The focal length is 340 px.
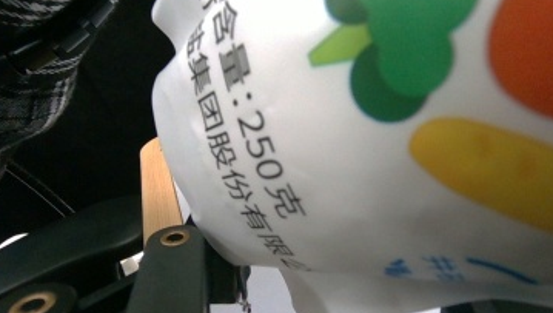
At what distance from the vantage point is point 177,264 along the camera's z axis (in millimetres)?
71

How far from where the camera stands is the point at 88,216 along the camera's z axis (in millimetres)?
343

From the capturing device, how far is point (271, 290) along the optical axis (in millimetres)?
169

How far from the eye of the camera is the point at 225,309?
16.8 cm

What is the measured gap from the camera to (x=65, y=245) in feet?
1.041

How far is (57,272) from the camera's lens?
0.298 meters

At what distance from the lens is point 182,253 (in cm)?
7.4

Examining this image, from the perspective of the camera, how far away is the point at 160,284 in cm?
6.5

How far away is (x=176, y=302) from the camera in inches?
2.40
